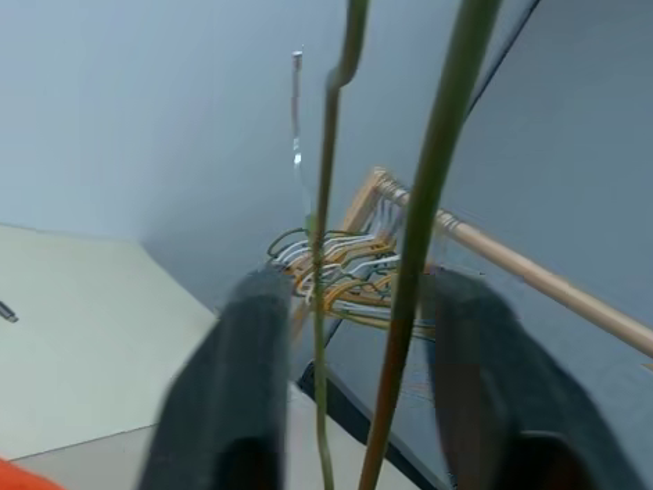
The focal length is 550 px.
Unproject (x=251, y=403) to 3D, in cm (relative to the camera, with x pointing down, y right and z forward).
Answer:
(1.9, -0.9, 6.4)

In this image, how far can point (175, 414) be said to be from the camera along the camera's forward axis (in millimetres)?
64

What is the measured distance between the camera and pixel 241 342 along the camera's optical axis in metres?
0.073

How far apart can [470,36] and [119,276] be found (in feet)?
2.639

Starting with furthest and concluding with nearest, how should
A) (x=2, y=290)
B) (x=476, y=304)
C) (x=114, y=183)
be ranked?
(x=114, y=183) → (x=2, y=290) → (x=476, y=304)

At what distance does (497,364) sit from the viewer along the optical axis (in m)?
0.070

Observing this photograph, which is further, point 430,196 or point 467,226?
point 467,226

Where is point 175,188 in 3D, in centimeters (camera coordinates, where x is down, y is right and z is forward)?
(-9.3, -24.8, 88.4)

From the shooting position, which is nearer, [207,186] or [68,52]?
[68,52]

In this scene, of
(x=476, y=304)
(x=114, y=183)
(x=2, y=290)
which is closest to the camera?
(x=476, y=304)

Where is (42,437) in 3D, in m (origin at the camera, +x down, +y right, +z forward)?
(0.151, -0.222, 0.409)

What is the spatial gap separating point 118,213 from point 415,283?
806 millimetres

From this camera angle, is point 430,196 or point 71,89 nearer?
point 430,196

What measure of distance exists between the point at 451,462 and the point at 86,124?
733 millimetres

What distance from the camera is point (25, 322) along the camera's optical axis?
543 millimetres

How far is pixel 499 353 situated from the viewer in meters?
0.072

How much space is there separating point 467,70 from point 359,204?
0.727 metres

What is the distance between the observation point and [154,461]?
59mm

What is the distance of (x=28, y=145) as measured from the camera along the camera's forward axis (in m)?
0.652

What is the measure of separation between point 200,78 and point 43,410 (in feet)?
1.753

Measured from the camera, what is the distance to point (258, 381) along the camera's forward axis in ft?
0.221

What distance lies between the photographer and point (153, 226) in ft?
2.922

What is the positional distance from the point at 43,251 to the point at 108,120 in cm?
20.1
